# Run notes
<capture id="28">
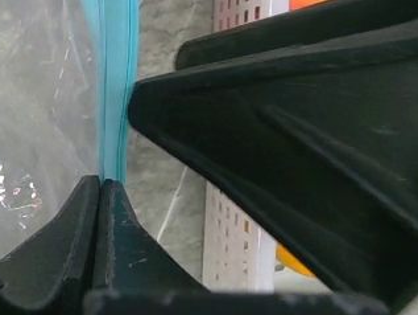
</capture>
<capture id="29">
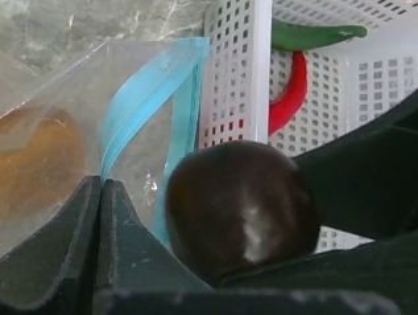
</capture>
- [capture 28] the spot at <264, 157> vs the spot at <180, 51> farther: The spot at <180, 51>
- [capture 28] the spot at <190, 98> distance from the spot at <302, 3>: 16cm
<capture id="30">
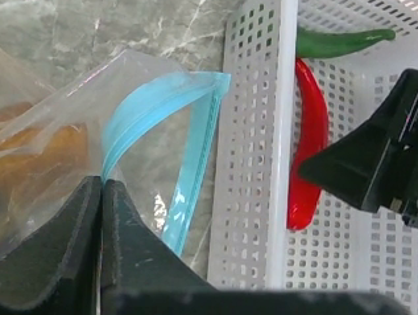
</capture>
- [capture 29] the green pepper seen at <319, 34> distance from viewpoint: 48cm
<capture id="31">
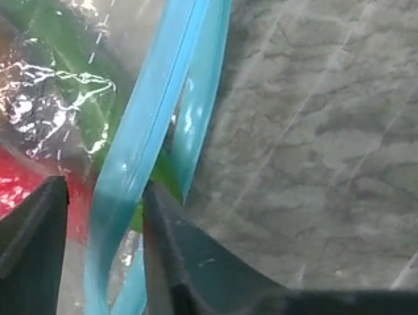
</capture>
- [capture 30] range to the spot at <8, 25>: 32cm
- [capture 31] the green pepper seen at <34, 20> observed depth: 22cm
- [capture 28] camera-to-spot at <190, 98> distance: 13cm
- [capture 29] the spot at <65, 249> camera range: 9cm
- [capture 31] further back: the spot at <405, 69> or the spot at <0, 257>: The spot at <405, 69>
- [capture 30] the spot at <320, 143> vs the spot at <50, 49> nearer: The spot at <50, 49>
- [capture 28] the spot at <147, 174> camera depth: 32cm
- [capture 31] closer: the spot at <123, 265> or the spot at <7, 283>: The spot at <7, 283>
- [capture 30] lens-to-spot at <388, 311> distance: 4cm
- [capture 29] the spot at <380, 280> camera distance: 17cm
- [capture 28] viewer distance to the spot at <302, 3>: 27cm
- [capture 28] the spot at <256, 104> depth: 12cm
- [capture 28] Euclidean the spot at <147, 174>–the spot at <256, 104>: 20cm
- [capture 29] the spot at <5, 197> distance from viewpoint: 29cm
